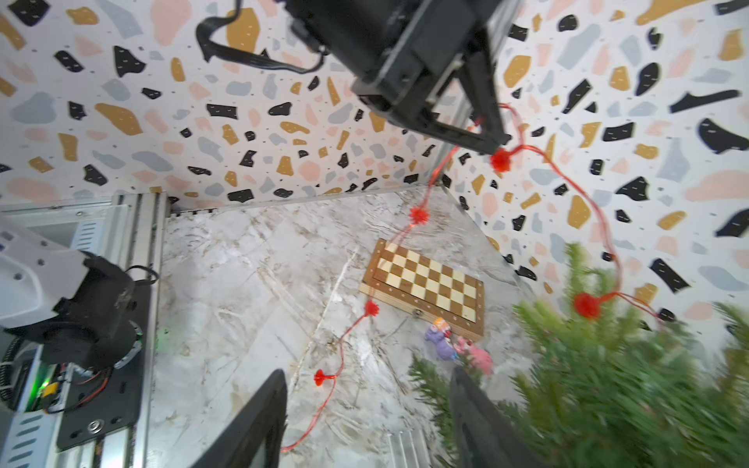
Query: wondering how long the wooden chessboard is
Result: 23.8cm
